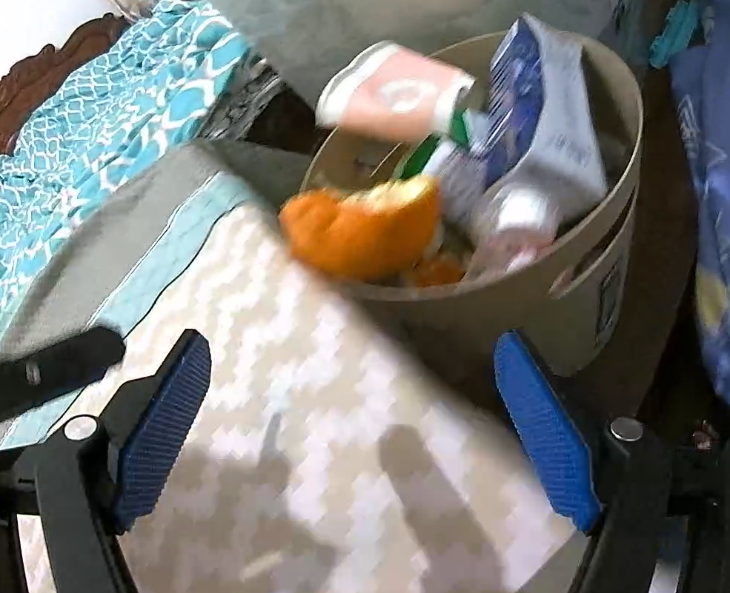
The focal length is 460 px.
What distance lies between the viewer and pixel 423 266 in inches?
8.56

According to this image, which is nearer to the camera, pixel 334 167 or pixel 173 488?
pixel 173 488

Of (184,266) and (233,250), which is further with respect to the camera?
(184,266)

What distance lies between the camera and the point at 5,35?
1.514m

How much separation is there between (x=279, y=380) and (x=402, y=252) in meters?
0.078

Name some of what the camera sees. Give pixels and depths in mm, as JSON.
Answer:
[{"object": "round beige bin", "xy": [589, 297], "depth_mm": 227}, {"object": "patterned mattress", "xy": [322, 490], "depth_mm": 151}]

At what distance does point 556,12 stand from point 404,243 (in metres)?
0.219

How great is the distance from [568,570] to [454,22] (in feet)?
1.106

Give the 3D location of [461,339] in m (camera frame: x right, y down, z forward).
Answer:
(0.046, 0.021, 0.217)

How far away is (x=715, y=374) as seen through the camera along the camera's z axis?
0.942 ft

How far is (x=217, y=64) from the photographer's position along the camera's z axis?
581mm

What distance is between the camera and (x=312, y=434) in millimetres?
165

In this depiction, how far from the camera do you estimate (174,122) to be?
0.560 metres

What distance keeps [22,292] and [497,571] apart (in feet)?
2.283

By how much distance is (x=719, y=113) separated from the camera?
0.321 metres

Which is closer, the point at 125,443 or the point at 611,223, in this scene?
the point at 125,443

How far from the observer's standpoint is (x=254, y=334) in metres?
0.214

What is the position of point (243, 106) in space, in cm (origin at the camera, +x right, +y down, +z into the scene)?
(-16.5, -25.3, 56.3)
